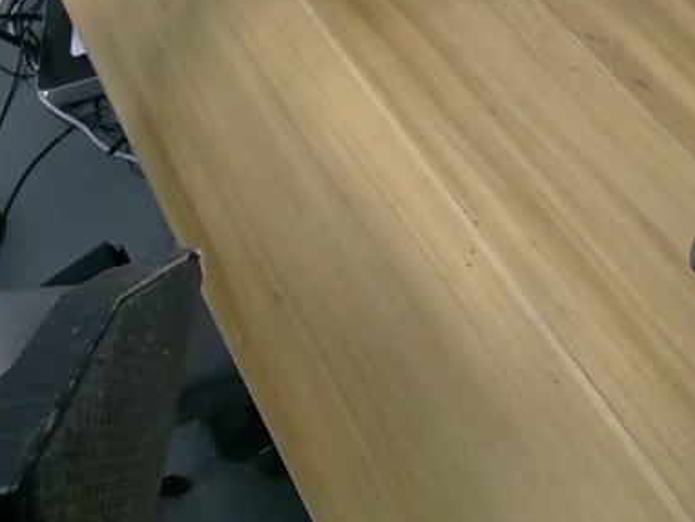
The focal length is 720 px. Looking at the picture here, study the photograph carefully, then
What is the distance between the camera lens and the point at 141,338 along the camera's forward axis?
0.270 feet

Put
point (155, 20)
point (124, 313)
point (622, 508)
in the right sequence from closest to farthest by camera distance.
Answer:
point (124, 313) < point (622, 508) < point (155, 20)

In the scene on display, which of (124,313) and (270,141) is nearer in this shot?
(124,313)

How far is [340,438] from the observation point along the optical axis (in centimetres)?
26.0

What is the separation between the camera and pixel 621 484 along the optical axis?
23.5cm

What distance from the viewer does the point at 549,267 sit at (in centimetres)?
26.2

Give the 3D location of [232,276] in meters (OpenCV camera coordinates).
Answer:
(-0.046, 0.006, 0.291)

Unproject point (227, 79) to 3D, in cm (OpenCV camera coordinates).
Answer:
(-5.6, -8.4, 32.6)

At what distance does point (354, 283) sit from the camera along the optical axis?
0.279 m

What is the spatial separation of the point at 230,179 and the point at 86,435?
245mm

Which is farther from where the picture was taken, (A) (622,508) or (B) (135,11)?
(B) (135,11)

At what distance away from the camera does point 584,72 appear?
0.938ft

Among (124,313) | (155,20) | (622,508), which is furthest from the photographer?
(155,20)

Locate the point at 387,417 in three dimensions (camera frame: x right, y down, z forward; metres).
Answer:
(0.014, 0.055, 0.259)

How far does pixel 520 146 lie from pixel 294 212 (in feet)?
0.314

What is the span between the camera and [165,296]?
0.091 metres

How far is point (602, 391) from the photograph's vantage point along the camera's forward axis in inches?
9.59

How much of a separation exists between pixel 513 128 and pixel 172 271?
21.8cm

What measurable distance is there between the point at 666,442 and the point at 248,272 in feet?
0.538

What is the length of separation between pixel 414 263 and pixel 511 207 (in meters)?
0.044

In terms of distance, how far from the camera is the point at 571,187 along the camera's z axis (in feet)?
0.888

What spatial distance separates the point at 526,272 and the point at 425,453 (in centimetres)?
7.4
